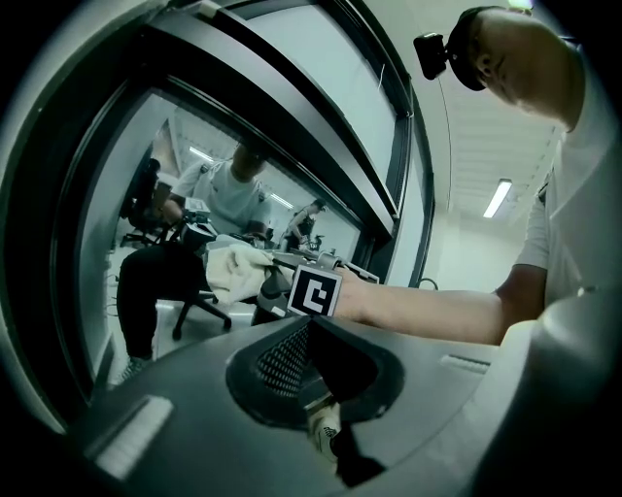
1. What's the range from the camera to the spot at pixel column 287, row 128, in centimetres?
Somewhere near 22.6 centimetres.
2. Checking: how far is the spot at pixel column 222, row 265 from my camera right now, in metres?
Roughly 0.190 metres from the viewpoint.
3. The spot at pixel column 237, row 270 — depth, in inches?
7.7 inches from the camera.
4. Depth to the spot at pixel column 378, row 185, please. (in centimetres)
Maybe 44.1 centimetres.
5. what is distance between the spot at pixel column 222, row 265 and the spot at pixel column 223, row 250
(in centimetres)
That's roughly 2.2 centimetres.
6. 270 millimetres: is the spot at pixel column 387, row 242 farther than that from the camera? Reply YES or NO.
YES
